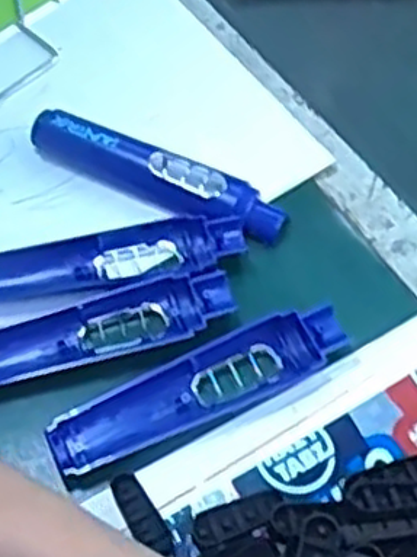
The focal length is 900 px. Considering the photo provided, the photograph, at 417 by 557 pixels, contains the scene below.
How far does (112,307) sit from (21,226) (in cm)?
8.9

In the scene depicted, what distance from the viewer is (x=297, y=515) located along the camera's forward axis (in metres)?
0.439

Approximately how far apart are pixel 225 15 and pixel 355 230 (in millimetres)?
220

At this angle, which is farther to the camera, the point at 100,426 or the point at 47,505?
the point at 100,426

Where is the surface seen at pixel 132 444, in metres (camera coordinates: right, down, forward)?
(-0.041, 0.088, 0.486)

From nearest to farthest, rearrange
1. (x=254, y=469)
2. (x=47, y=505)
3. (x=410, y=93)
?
(x=47, y=505), (x=254, y=469), (x=410, y=93)

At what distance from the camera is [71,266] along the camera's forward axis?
53.6cm

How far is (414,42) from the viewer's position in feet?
2.127

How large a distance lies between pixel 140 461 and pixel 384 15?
38.4 centimetres

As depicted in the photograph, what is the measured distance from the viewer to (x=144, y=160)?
0.559 metres

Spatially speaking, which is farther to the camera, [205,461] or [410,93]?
[410,93]

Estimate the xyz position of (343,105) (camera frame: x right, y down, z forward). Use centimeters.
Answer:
(9.3, -12.1, 63.1)

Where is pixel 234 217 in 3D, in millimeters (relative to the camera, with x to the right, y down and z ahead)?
(15, -37, 546)

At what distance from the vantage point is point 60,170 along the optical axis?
0.580 metres

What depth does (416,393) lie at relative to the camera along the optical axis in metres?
0.493

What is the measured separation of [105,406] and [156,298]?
7.2 centimetres

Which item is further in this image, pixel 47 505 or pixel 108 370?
pixel 108 370

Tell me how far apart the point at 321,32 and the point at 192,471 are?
0.351 m

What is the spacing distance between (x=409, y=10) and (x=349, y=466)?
0.358m

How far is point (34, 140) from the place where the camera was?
58.4 cm

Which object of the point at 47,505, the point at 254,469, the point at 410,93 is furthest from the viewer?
the point at 410,93

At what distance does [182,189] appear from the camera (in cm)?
55.2

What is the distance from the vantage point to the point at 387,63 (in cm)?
64.3
